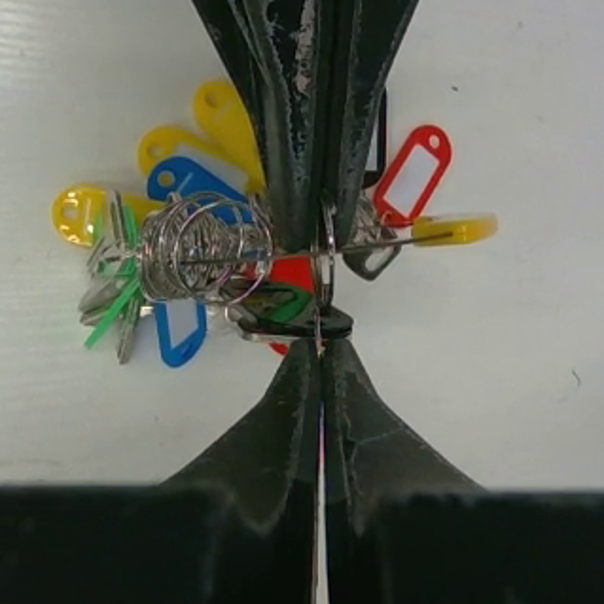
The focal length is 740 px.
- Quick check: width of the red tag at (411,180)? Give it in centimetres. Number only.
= 2.3
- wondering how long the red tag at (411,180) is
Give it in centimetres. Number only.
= 4.7
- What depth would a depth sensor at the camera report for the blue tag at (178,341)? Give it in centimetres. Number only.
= 27.5
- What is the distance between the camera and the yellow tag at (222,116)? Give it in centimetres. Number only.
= 27.8
